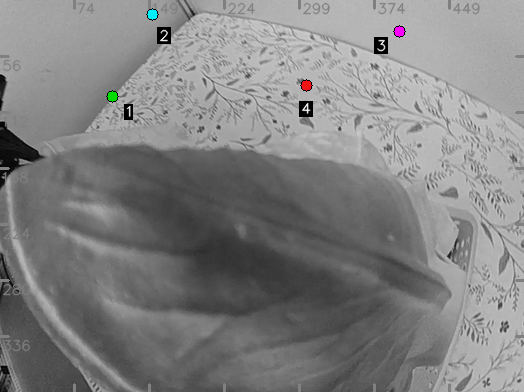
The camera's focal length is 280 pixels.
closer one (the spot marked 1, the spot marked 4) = spot marked 4
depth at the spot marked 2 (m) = 0.685
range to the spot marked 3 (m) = 0.389
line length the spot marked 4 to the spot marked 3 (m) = 0.202
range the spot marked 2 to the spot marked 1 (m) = 0.284
